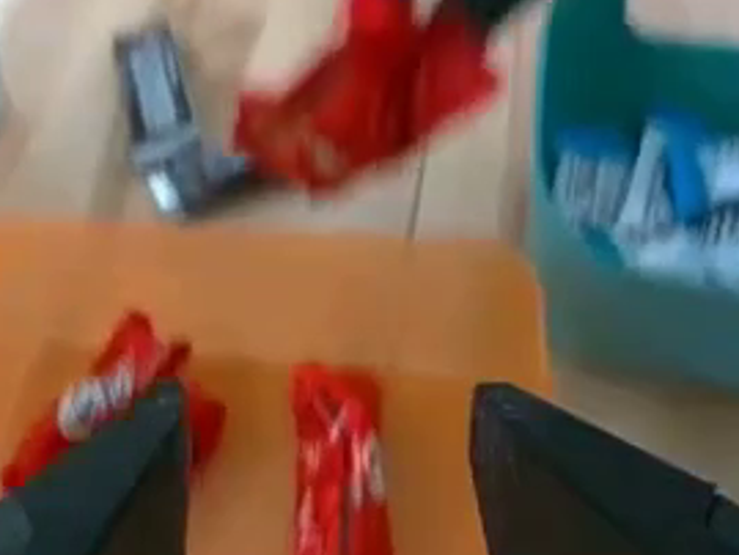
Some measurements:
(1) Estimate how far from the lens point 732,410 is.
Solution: About 12.8 in
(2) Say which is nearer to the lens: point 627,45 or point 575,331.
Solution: Point 575,331
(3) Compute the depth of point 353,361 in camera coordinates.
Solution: About 12.7 in
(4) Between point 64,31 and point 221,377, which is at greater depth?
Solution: Point 64,31
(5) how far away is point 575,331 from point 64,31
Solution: About 11.1 in
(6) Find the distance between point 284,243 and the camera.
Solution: About 11.1 in
